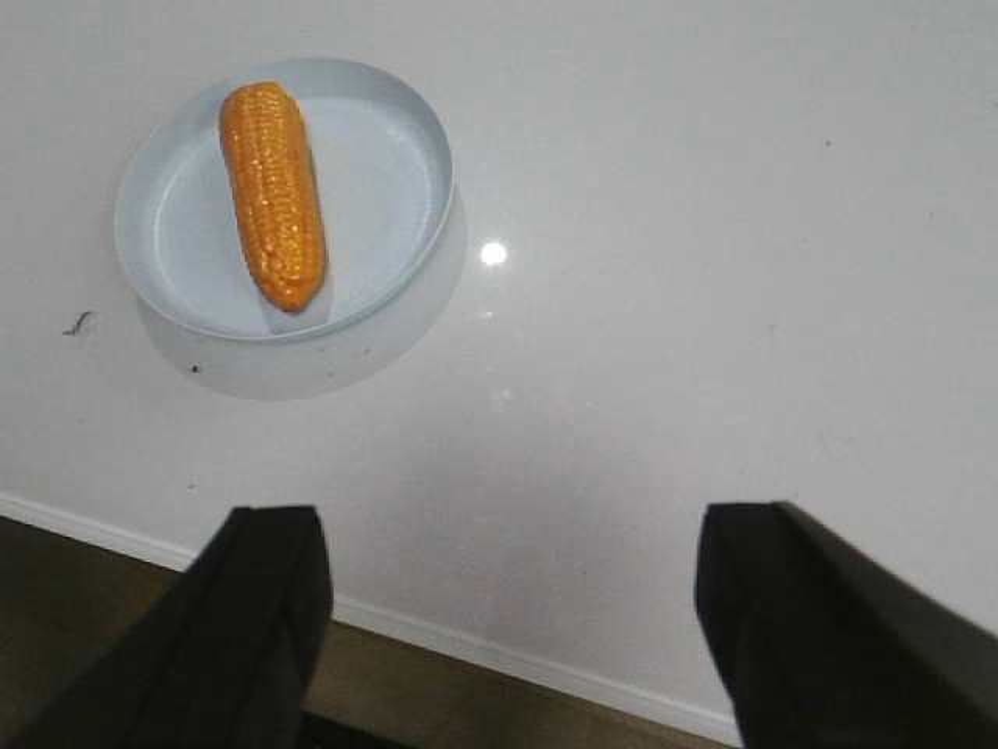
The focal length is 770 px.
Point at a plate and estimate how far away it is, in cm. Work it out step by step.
Position in the image: (376, 136)
Opposite edges: (117, 199), (449, 199)
Size in pixels = 449 - 117 = 332 px
Real size ≈ 18.1 cm
Distance from the camera = focal length · real size / size in pixels = 770 · 18.1 / 332 = 42.0 cm
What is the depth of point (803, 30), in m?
0.452
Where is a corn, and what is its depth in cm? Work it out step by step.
Position in the image: (261, 125)
Opposite edges: (233, 206), (316, 189)
Size in pixels = √((316 - 233)² + (206 - 189)²) = 85 px
Real size ≈ 4.3 cm
Distance from the camera = focal length · real size / size in pixels = 770 · 4.3 / 85 = 39.0 cm
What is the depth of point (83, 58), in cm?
50.2
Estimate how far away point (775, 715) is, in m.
0.083
